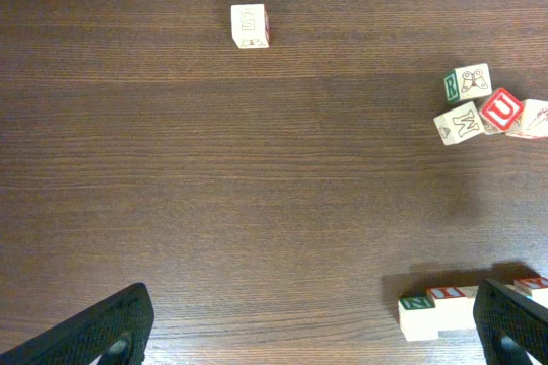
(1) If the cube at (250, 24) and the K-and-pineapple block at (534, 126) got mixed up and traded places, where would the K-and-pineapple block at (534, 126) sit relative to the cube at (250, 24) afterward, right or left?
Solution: Left
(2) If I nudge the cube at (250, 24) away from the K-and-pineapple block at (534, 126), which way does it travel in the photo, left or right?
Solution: Left
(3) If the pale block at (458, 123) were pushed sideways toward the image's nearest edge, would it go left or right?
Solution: Right
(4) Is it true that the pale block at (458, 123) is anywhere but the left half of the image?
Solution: Yes
